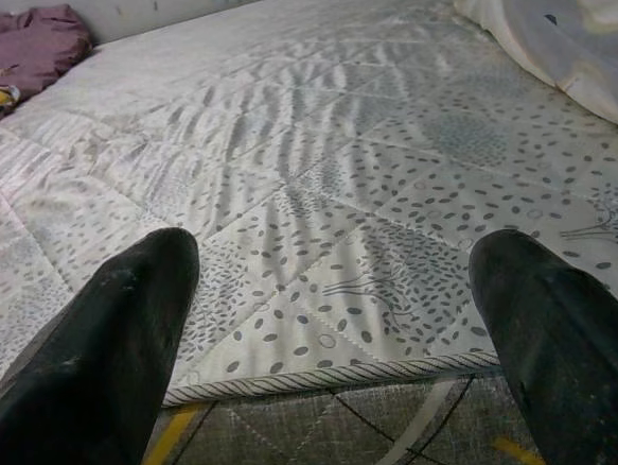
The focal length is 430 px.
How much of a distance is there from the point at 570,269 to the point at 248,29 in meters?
1.090

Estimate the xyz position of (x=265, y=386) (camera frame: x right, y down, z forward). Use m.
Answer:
(-0.024, 0.085, 0.240)

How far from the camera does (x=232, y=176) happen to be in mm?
448

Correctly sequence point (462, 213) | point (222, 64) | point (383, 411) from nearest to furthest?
point (383, 411)
point (462, 213)
point (222, 64)

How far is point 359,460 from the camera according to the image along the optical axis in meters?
0.239

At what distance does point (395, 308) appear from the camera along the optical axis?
10.32 inches

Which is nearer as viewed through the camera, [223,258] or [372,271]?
[372,271]

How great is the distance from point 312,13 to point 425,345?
957mm

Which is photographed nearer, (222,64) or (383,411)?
(383,411)

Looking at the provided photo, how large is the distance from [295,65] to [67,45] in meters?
0.876

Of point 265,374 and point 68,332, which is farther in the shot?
point 265,374

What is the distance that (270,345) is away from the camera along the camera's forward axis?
0.264 meters

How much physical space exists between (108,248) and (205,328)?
166 millimetres

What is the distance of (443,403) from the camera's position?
0.746 ft

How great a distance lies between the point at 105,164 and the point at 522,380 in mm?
588

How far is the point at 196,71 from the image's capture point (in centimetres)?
82.6

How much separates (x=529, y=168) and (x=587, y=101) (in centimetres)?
10.5

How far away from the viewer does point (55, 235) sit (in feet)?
1.465

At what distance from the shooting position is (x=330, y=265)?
11.97 inches

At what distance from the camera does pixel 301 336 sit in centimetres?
26.4

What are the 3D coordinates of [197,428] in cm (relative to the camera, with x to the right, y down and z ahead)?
(-6.4, 11.2, 24.9)

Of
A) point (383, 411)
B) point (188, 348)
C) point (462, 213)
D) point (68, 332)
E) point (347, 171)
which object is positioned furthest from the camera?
point (347, 171)

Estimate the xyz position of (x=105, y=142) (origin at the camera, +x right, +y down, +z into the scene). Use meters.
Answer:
(-0.298, -0.131, 0.633)
